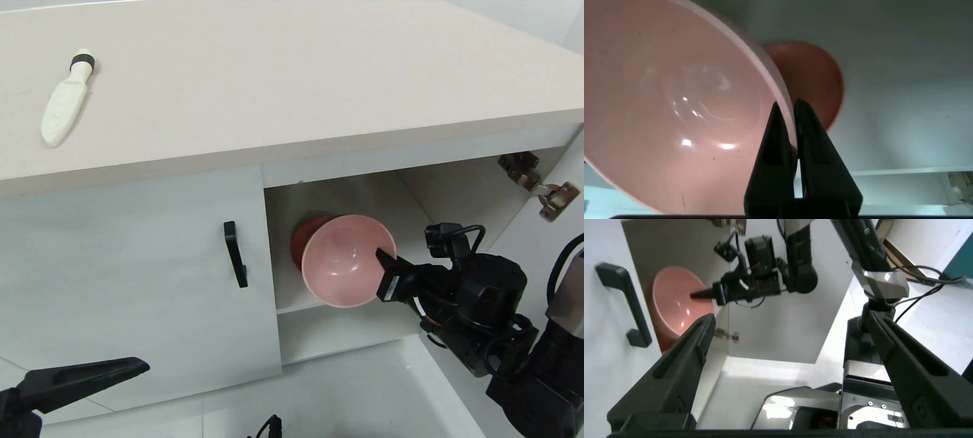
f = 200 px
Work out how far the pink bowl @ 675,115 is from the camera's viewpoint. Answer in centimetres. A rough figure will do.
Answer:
16
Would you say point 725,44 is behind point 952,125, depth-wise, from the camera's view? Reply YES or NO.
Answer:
NO
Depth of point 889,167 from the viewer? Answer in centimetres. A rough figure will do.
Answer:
15
